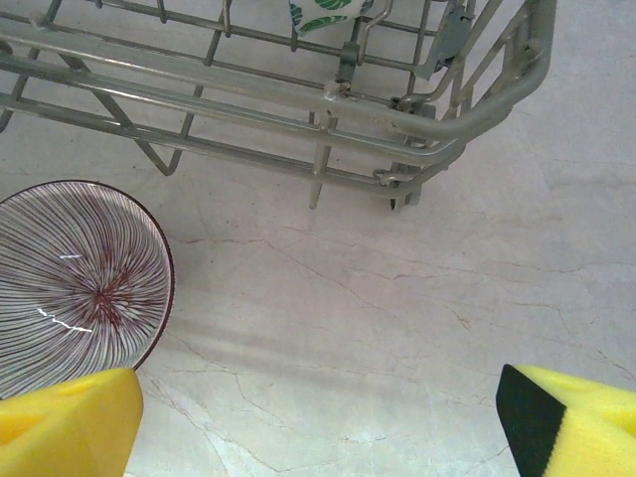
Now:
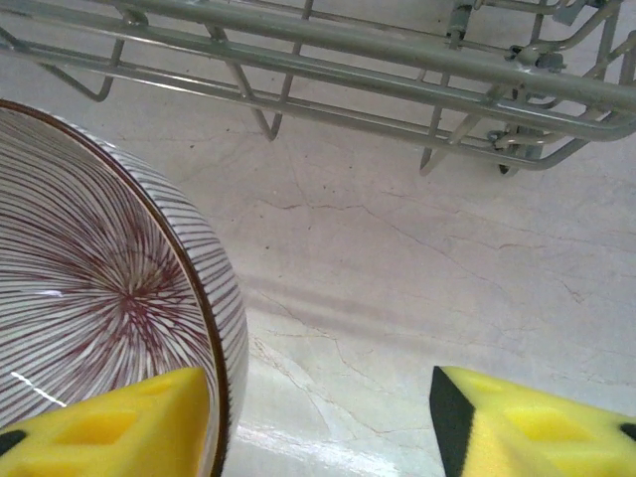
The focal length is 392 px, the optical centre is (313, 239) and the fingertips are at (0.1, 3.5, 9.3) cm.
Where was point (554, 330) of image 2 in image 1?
[446, 356]
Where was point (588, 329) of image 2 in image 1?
[477, 354]
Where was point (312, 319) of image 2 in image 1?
[212, 353]
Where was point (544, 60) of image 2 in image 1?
[418, 109]
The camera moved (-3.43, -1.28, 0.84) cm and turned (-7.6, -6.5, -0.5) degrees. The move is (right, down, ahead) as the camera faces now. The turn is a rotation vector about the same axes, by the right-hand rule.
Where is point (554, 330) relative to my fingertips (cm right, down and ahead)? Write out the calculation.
Match in image 1: (446, 356)
Lens distortion: small
Without the rotation = (446, 356) rotated by (7.6, 6.5, 0.5) degrees = (492, 307)
Parallax in x = 492 − 554 = -62 px
Pixels from centre = 492 − 313 = 179 px
Depth = (focal length × move right − pixels from centre × move ahead) ÷ parallax = (392 × (-3.43) − 179 × 0.84) ÷ (-62) = (-1344.56 − 150.36) ÷ (-62) = -1494.92 ÷ (-62) = 24.1 cm
Right of the camera = (x − centre x) × depth ÷ focal length = (554 − 313) × 24.1 ÷ 392 = 14.8 cm
Down from the camera = (y − centre y) × depth ÷ focal length = (330 − 239) × 24.1 ÷ 392 = 5.6 cm
Offset = (right, down, depth) − fingertips = (14.8, 5.6, 24.1) − (0.1, 3.5, 9.3) = (14.7, 2.1, 14.8) cm
Would closing now pinch that exact spot? no
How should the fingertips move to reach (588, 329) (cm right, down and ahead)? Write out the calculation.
Match in image 1: (477, 354)
Lens distortion: small
Without the rotation = (477, 354) rotated by (7.6, 6.5, 0.5) degrees = (525, 306)
Parallax in x = 525 − 588 = -63 px
Pixels from centre = 525 − 313 = 212 px
Depth = (focal length × move right − pixels from centre × move ahead) ÷ parallax = (392 × (-3.43) − 212 × 0.84) ÷ (-63) = (-1344.56 − 178.08) ÷ (-63) = -1522.64 ÷ (-63) = 24.2 cm
Right of the camera ≈ 17.3 cm
Down from the camera ≈ 5.6 cm
Offset = (right, down, depth) − fingertips = (17.3, 5.6, 24.2) − (0.1, 3.5, 9.3) = (17.2, 2.1, 14.9) cm
Would closing now pinch that exact spot? no
